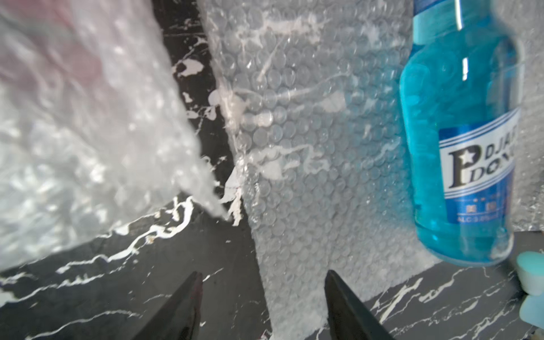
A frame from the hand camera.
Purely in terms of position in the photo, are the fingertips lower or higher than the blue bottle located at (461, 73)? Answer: lower
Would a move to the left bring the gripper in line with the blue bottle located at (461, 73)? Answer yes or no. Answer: no
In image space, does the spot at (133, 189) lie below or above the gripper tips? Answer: above
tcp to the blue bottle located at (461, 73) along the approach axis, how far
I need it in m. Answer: 0.054 meters
